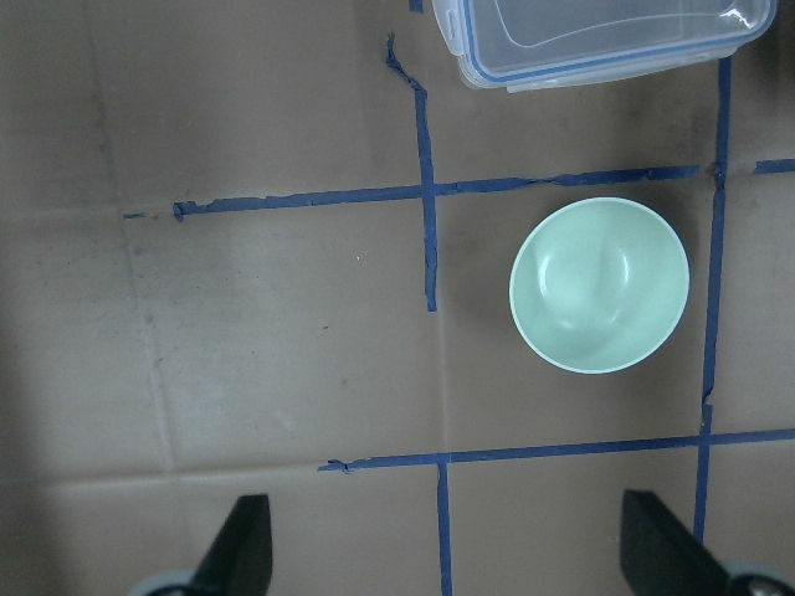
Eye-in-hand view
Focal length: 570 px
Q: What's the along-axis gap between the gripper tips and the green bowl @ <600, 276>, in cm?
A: 32.5
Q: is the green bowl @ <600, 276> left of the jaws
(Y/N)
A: N
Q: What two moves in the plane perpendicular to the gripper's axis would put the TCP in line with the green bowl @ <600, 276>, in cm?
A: right by 15.4 / up by 4.6
